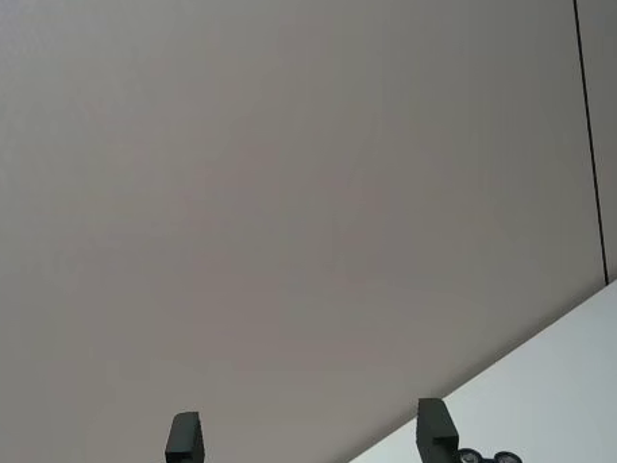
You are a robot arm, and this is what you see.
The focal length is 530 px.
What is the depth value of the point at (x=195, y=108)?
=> 30.1 centimetres.
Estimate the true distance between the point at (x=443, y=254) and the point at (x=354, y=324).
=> 10.1 centimetres.
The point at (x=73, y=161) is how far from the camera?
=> 26.9 centimetres.
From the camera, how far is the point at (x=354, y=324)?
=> 40.0 centimetres.
